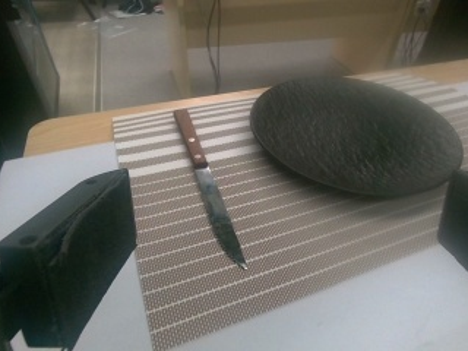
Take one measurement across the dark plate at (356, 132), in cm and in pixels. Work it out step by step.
Actual span: about 20.3 cm
Edge pixels: (251, 109), (461, 162)
Span in pixels = sqrt((461 - 251)^2 + (162 - 109)^2) = 217 px
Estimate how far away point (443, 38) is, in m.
1.230
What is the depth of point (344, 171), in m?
0.284
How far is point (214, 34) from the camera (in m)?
1.406
